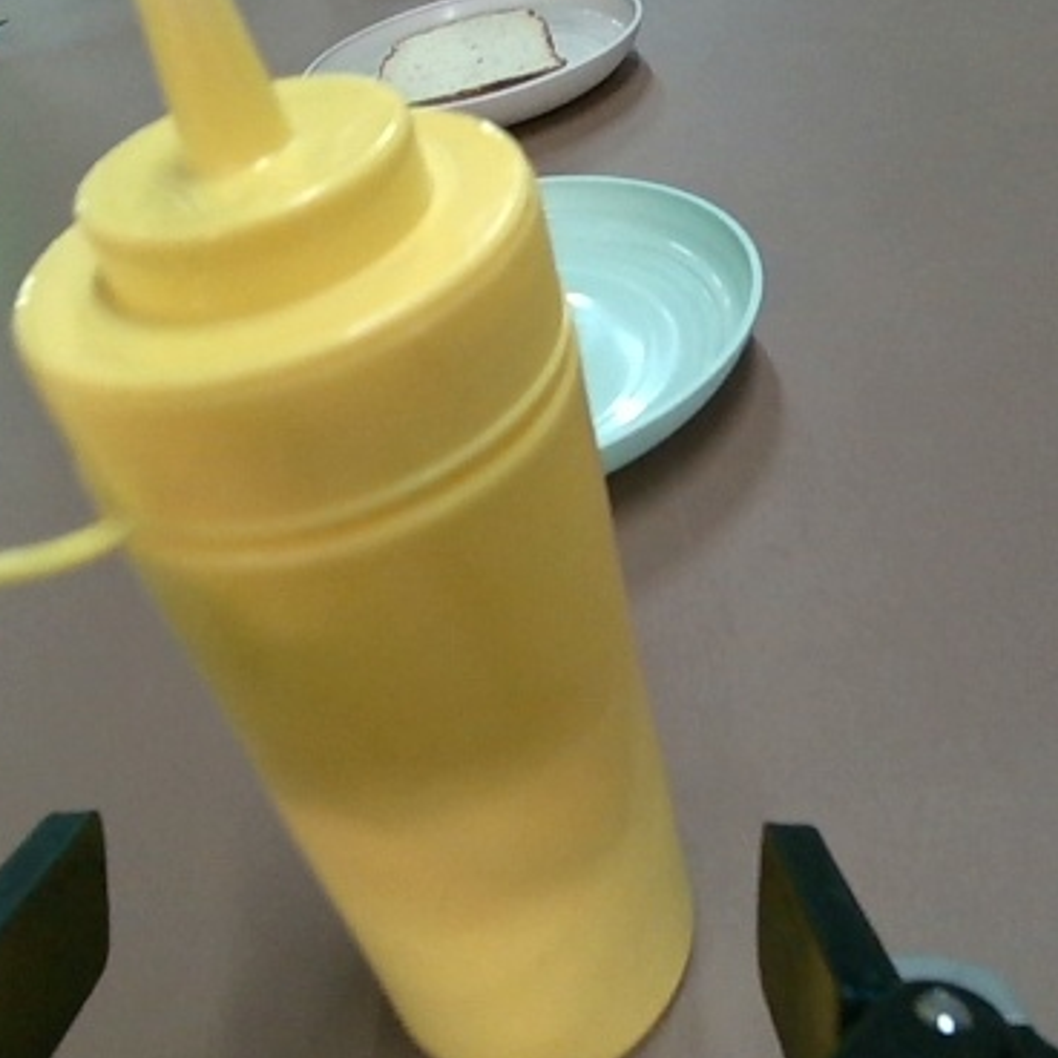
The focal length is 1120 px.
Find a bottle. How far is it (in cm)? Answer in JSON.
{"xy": [294, 334], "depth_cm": 10.5}
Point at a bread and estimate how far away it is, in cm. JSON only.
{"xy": [472, 56], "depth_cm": 63.4}
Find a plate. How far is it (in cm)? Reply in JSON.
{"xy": [659, 271], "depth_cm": 40.6}
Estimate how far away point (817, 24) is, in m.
0.606
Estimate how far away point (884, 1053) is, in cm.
9.9
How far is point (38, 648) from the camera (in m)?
0.329
